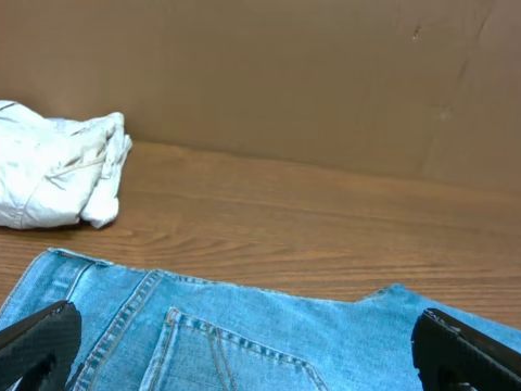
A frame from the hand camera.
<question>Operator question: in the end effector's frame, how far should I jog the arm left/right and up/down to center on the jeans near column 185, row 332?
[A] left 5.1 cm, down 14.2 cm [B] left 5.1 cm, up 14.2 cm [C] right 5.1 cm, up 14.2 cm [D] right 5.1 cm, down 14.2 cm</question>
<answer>A</answer>
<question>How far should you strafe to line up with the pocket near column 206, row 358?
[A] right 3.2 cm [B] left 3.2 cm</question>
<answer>B</answer>
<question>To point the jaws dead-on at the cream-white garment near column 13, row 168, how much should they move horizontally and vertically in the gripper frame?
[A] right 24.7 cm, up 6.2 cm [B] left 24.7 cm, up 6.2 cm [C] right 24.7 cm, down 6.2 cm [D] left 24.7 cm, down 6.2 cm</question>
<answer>D</answer>
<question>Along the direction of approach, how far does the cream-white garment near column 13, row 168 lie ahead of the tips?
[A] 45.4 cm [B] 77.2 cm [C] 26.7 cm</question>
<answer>C</answer>
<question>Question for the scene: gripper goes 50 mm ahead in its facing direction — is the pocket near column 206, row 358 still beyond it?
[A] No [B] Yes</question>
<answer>B</answer>
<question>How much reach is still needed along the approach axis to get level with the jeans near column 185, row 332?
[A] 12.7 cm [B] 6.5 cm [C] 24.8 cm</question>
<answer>A</answer>
